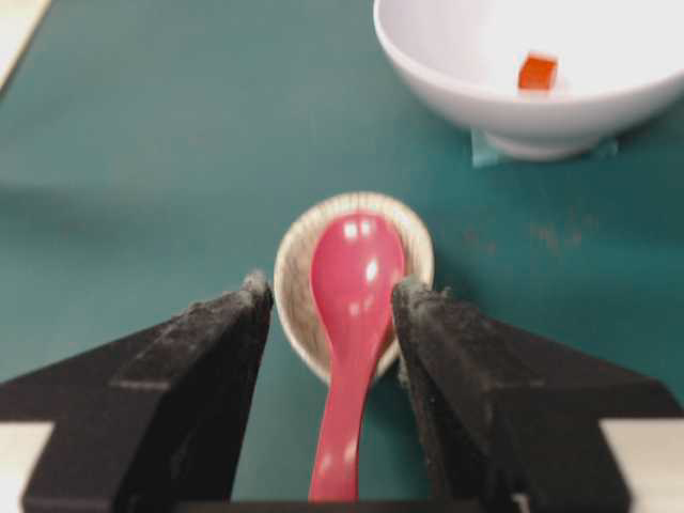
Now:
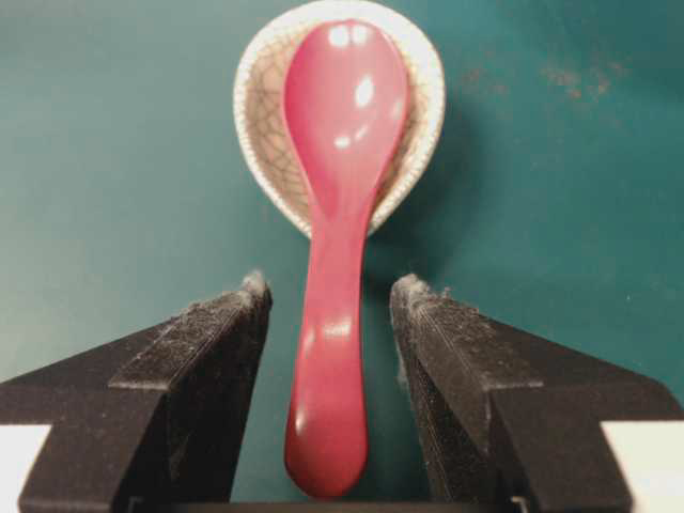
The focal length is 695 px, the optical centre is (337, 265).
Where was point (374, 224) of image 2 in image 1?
[378, 372]
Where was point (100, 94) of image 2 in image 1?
[179, 278]
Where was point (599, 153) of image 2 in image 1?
[572, 296]
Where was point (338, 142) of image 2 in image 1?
[352, 310]
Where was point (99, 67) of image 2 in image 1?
[178, 256]
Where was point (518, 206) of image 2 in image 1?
hidden
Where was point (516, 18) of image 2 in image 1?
[504, 187]
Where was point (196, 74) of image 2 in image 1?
[250, 255]
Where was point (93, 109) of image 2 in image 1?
[173, 290]
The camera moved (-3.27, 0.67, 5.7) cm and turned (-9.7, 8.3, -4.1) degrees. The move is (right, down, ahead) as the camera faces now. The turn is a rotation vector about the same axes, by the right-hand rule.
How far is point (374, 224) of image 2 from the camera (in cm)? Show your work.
Same point in image 1: (378, 372)
Lens distortion: small
Without the rotation = (378, 372) rotated by (9.7, -8.3, 4.1) degrees = (274, 253)
Shift in x = 274 - 374 = -100 px
Pixels from centre = 274 - 337 = -63 px
Depth = (focal length * move right - pixels from centre * move ahead) / shift = (695 * (-3.27) - (-63) * 5.7) / (-100) = (-2272.65 - (-359.1)) / (-100) = -1913.55 / (-100) = 19.1 cm
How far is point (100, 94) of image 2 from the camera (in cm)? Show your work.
Same point in image 1: (179, 278)
Lens distortion: small
Without the rotation = (179, 278) rotated by (9.7, -8.3, 4.1) degrees = (70, 141)
Shift in y = 141 - 94 = 47 px
Pixels from centre = 141 - 265 = -124 px
Depth = (focal length * move down - pixels from centre * move ahead) / shift = (695 * 0.67 - (-124) * 5.7) / 47 = (465.65 - (-706.8)) / 47 = 1172.45 / 47 = 24.9 cm
